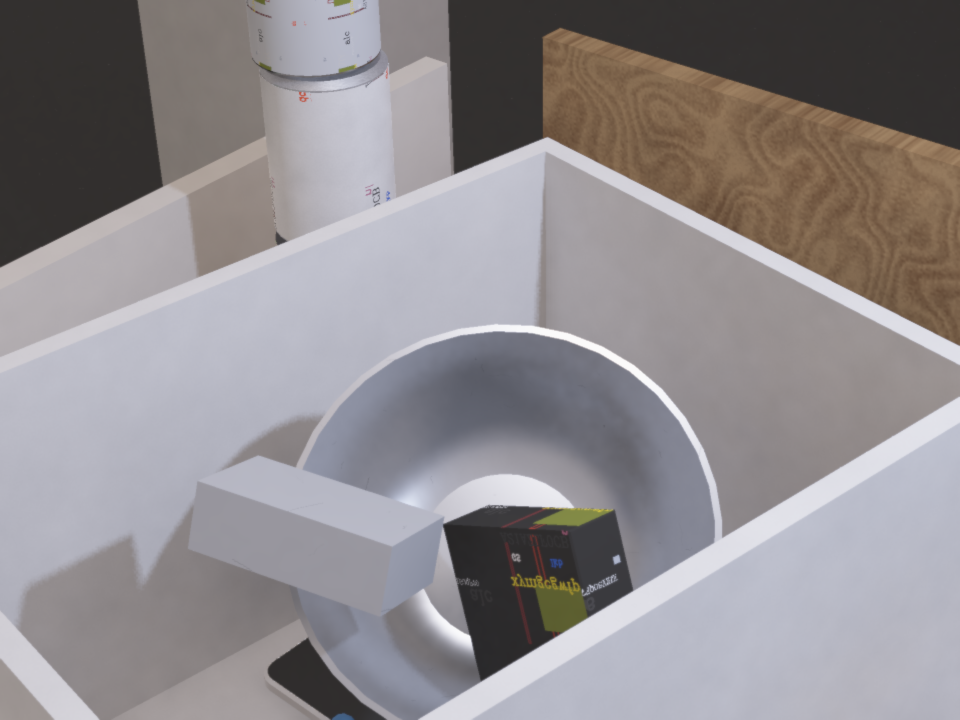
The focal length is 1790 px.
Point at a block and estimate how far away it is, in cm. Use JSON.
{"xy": [316, 534], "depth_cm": 71.6}
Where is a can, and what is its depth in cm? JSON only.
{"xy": [328, 147], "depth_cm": 101.6}
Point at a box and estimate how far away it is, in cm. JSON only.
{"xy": [533, 575], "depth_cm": 73.6}
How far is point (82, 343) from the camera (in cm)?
78.3
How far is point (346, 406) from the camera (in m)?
0.800
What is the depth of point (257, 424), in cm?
87.1
